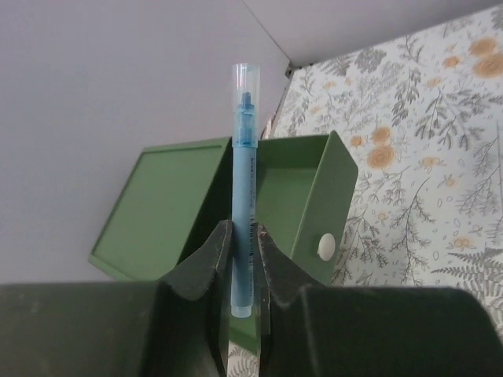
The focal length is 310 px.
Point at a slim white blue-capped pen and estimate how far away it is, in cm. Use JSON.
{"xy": [247, 74], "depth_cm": 14.1}
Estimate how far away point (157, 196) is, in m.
0.375
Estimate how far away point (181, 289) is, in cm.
7.1
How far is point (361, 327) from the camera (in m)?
0.030
